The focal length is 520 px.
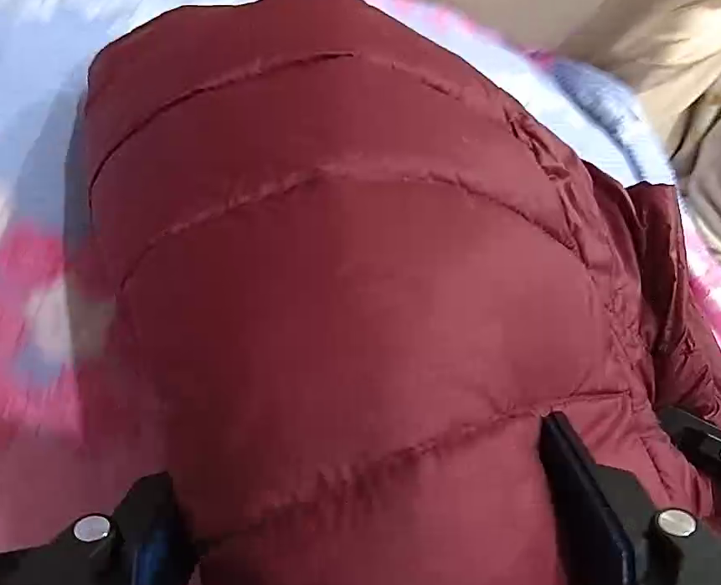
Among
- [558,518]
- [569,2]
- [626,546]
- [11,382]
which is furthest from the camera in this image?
[569,2]

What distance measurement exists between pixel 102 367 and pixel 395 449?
148 millimetres

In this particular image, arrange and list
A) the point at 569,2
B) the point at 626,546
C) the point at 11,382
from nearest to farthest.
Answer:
the point at 626,546 → the point at 11,382 → the point at 569,2

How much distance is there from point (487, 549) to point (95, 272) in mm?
190

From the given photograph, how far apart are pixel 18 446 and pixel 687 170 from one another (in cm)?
79.7

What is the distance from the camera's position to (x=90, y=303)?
0.196m

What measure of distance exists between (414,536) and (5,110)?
0.254 metres

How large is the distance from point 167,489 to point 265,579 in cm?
2.7

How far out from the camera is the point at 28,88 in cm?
20.9

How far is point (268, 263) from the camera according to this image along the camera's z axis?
106 mm

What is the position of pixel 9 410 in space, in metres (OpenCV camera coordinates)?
(-0.133, 0.044, 0.159)

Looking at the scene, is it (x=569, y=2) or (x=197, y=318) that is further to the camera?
(x=569, y=2)

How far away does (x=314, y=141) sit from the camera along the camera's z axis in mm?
118

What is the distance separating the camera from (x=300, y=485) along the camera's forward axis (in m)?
0.088

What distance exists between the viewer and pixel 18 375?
167mm

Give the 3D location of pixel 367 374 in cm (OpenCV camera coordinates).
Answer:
(0.1, 1.5, 9.3)

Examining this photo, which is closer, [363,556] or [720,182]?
[363,556]

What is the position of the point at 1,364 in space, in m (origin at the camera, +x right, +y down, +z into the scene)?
(-0.140, 0.028, 0.165)

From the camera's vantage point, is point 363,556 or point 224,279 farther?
point 224,279

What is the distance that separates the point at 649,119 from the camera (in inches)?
23.02

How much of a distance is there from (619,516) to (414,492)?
0.121 feet

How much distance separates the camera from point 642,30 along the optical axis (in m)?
0.512

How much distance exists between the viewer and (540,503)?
0.300 ft
